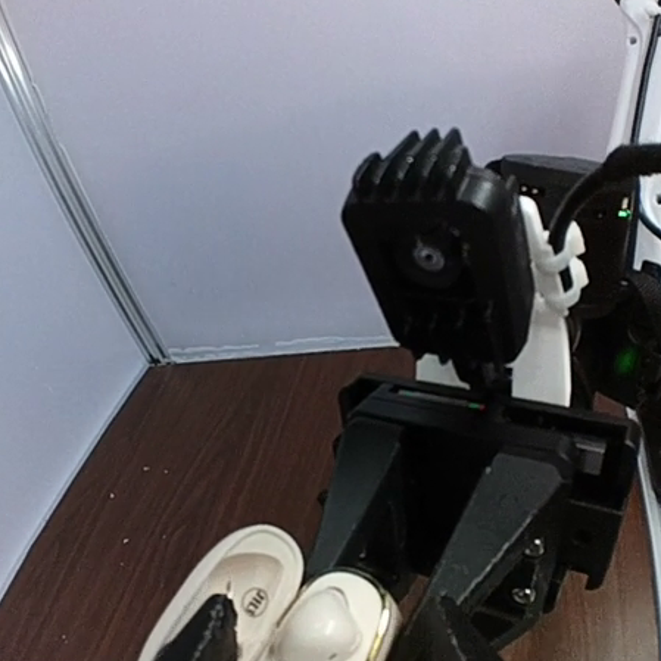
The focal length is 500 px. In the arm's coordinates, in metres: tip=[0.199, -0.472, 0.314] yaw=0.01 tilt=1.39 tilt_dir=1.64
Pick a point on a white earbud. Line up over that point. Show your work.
White earbud: at (320, 636)
Spot straight below the gripper: (330, 621)
Offset right in the image: about 0.000 m
Offset up in the image: about -0.006 m
Image right, in the arm's axes = (cos(yaw), sin(yaw)) = (cos(0.01), sin(0.01)) = (1.000, 0.010)
Image up, in the arm's axes = (-sin(yaw), cos(yaw)) = (-0.010, 1.000)
Move = offset right * image right + offset up * image up = 0.000 * (1.000, 0.010) + (-0.006) * (-0.010, 1.000) = (0.000, -0.006) m
Goal = tip + move = (0.199, -0.472) + (0.000, -0.006) = (0.199, -0.478) m
Length of the move = sqrt(0.000^2 + (-0.006)^2) = 0.006 m
Lined up to begin with (within 0.02 m)? 0.006 < 0.02, so yes
